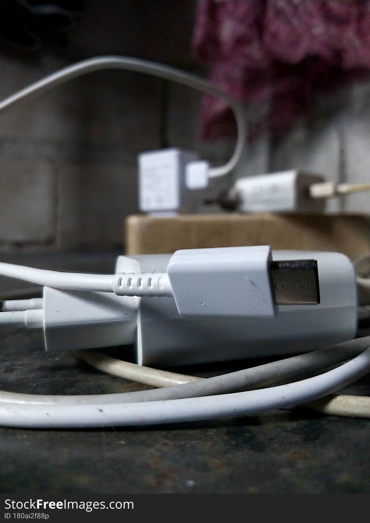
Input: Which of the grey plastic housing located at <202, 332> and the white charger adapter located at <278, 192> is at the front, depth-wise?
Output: the grey plastic housing
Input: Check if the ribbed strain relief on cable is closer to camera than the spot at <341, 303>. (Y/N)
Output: Y
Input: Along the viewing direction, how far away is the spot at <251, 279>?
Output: 158 mm
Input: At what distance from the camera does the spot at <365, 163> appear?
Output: 456 mm
